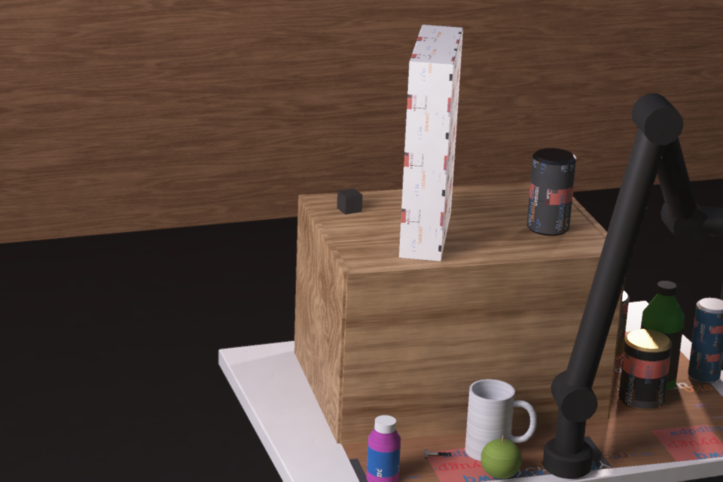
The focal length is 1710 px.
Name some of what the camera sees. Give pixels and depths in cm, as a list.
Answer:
- mug (493, 416): 251.5 cm
- can (707, 342): 277.0 cm

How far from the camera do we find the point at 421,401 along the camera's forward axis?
8.465 feet

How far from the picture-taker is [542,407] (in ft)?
8.660

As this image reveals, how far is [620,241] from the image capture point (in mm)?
2381

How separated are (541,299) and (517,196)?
0.863ft

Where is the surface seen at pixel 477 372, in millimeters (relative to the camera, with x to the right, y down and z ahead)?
(175, 198, 2585)

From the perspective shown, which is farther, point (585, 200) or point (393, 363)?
point (585, 200)

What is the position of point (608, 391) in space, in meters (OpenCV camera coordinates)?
(0.382, 0.233, 2.658)

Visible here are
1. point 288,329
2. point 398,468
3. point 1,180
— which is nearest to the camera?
point 398,468

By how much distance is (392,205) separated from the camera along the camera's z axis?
2710 mm

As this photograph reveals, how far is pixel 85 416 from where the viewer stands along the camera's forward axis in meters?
3.838

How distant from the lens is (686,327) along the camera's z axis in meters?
4.380

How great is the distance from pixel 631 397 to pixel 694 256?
2170mm

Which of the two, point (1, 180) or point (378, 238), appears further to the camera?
point (1, 180)

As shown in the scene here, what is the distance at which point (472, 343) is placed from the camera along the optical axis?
8.406 ft

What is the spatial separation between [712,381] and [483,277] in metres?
0.511

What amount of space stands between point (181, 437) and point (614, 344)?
4.631ft

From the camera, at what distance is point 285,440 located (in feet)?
8.462
